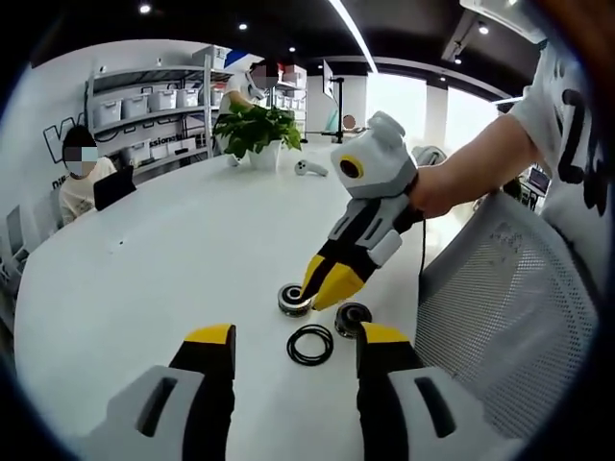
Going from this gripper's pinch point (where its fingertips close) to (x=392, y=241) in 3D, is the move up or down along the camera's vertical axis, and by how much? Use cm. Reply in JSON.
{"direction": "up", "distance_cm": 5.2}

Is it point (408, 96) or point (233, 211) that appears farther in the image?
point (408, 96)

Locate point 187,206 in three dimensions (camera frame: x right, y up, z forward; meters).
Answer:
(-0.333, 0.078, 0.509)

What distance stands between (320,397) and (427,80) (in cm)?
590.6

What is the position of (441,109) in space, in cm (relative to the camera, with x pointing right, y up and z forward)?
(339.9, 311.2, 348.2)

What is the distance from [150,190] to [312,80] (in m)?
5.514

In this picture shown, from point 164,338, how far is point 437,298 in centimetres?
38.0

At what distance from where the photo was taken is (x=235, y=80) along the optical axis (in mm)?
1093

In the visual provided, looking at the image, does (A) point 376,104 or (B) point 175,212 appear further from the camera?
(A) point 376,104

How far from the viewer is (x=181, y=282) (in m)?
0.267

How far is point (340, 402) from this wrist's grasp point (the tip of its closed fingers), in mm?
108

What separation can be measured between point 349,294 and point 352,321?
0.056 meters

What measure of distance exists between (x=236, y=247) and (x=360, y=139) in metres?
0.276

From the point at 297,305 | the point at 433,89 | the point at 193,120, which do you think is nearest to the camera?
the point at 297,305

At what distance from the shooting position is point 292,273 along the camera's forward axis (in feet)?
0.985

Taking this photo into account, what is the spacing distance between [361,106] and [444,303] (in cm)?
545.0

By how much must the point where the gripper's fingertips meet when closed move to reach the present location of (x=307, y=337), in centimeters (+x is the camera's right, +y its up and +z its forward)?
(0.0, -5.7, 9.2)

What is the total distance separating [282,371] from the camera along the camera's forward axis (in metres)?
0.172

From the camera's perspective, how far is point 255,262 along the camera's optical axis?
12.55 inches

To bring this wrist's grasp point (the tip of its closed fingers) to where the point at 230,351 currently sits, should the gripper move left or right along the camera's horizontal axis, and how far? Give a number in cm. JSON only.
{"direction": "left", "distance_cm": 3.8}

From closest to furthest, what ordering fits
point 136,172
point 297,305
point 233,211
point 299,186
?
point 297,305, point 233,211, point 299,186, point 136,172

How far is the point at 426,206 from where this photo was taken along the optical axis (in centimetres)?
19.7

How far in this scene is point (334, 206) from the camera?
51.1 cm

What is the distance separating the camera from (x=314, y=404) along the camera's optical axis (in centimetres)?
14.0

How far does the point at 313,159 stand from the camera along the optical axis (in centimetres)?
101.6

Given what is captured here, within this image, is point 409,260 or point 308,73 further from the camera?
point 308,73

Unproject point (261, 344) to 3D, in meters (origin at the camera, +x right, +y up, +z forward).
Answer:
(-0.047, -0.121, 0.198)
